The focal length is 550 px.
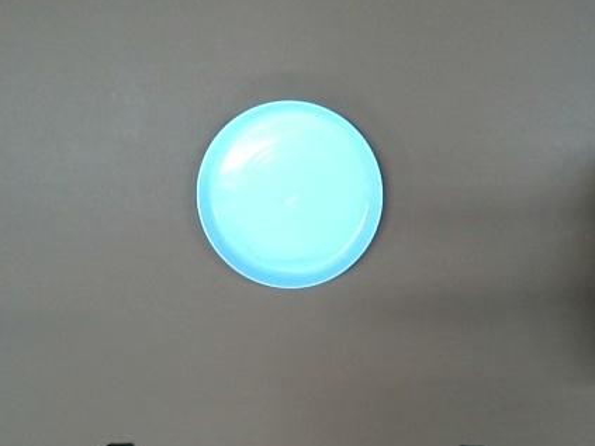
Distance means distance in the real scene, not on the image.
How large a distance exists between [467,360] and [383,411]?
10.8cm

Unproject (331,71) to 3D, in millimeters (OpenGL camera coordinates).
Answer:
(35, 149, -554)

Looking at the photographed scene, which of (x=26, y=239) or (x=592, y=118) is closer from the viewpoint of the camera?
(x=592, y=118)

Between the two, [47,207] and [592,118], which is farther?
[47,207]

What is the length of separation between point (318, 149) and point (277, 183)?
0.053m

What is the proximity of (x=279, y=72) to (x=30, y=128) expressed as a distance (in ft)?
0.857

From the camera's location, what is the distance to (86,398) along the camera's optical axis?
1.977ft

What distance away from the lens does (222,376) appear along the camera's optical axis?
23.21 inches

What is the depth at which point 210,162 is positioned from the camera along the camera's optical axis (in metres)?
0.559

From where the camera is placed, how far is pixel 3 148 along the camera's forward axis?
585 mm

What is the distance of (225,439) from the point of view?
59.6 cm

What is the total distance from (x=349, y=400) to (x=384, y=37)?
37.8 centimetres

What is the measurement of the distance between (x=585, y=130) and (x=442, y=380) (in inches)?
11.73

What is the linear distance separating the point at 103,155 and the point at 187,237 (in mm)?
119

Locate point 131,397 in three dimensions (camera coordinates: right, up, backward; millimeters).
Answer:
(-183, -193, -599)

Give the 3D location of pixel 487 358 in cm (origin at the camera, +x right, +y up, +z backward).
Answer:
(20.5, -14.6, -56.6)

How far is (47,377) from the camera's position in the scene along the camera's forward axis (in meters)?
0.604

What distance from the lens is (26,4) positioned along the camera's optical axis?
1.874ft

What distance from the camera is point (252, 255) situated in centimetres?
56.8

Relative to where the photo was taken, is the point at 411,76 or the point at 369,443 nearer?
the point at 411,76

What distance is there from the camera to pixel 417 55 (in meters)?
0.546
